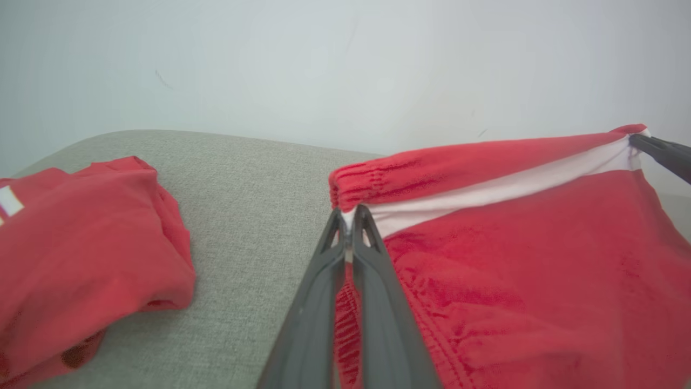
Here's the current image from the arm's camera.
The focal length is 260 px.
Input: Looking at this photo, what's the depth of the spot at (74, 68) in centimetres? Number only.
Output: 43.1
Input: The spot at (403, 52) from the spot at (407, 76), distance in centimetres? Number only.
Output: 4.0
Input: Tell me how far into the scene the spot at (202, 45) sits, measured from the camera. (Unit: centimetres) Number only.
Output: 42.4
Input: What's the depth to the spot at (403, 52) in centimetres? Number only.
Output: 43.4
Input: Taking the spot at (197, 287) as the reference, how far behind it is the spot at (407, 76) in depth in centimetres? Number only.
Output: 30.2
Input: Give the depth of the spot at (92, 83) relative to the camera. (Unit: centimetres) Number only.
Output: 44.7
